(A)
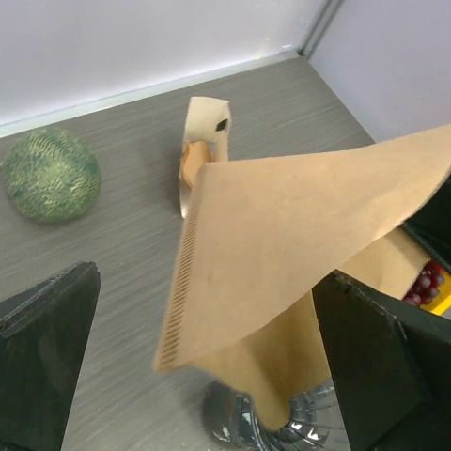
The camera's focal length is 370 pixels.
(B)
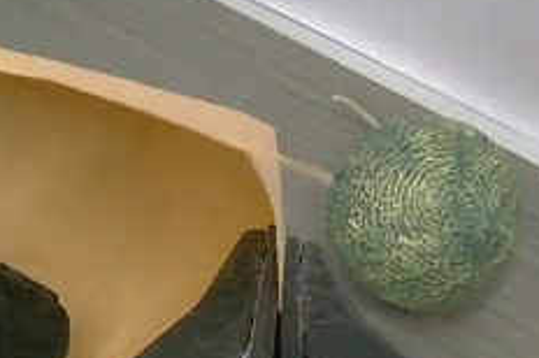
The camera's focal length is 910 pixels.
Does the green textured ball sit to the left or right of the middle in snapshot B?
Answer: right
